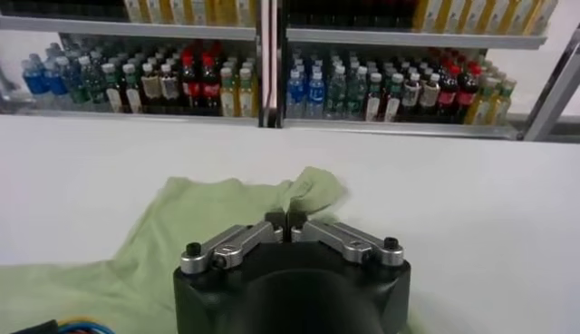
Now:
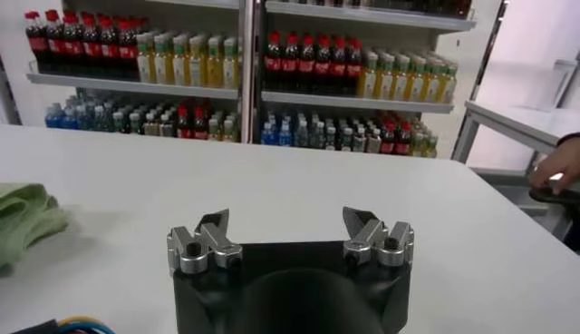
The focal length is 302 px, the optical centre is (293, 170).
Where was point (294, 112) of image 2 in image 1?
[326, 55]
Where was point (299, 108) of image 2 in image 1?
[333, 48]
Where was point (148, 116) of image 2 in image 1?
[145, 68]
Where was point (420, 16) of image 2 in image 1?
out of view
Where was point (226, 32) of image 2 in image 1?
out of view
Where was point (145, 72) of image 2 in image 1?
[133, 6]
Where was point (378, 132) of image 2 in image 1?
[436, 78]
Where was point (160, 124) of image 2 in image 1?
[162, 77]
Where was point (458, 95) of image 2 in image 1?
[554, 22]
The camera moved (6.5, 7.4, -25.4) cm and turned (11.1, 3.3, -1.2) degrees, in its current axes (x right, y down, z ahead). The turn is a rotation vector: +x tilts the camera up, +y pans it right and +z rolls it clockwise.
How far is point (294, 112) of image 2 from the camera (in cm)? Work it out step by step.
Match in image 1: (326, 55)
Lens distortion: small
Without the rotation = (326, 55) rotated by (-11.1, -3.3, 1.2) degrees = (309, 119)
Parallax in x = 309 - 294 = 15 px
Pixels from centre = 309 - 293 = 16 px
Depth = (focal length × move right - pixels from centre × move ahead) / parallax = (302 × 6.5 - 16 × (-25.4)) / 15 = (1963 - (-406.4)) / 15 = 2369.4 / 15 = 158.0 cm
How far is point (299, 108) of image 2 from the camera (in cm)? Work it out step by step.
Match in image 1: (333, 48)
Lens distortion: small
Without the rotation = (333, 48) rotated by (-11.1, -3.3, 1.2) degrees = (315, 113)
Parallax in x = 315 - 299 = 16 px
Pixels from centre = 315 - 293 = 22 px
Depth = (focal length × move right - pixels from centre × move ahead) / parallax = (302 × 6.5 - 22 × (-25.4)) / 16 = (1963 - (-558.8)) / 16 = 2521.8 / 16 = 157.6 cm
